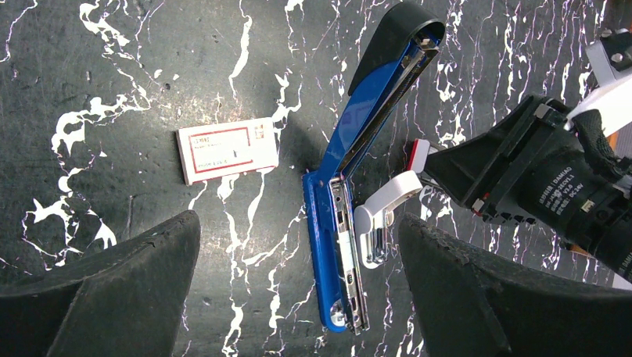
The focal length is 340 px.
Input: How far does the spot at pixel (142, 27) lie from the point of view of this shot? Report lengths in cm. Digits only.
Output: 21.8
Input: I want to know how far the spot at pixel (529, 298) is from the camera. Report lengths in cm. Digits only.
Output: 6.5
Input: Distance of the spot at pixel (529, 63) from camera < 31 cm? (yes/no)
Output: No
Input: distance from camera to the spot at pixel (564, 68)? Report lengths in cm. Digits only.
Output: 48.7
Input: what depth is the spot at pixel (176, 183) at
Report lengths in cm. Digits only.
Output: 23.7
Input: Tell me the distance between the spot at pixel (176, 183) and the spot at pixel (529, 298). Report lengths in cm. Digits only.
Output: 22.3
